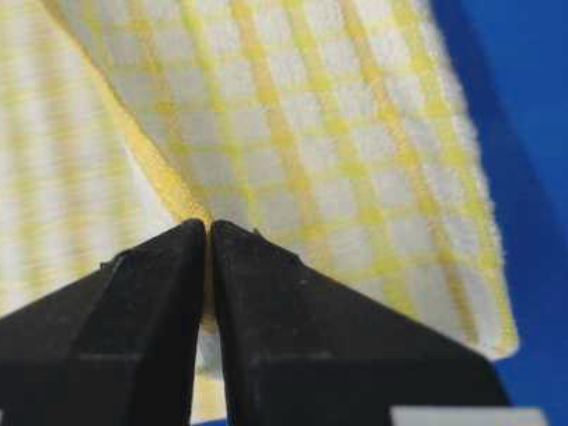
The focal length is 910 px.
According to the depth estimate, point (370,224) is 0.223 m from the camera.
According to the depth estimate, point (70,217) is 0.231 m from the camera.
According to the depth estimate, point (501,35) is 0.238 m from the camera.
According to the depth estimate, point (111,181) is 0.234 m from the camera.
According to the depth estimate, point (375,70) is 0.236 m from the camera.
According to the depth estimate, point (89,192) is 0.233 m from the camera.
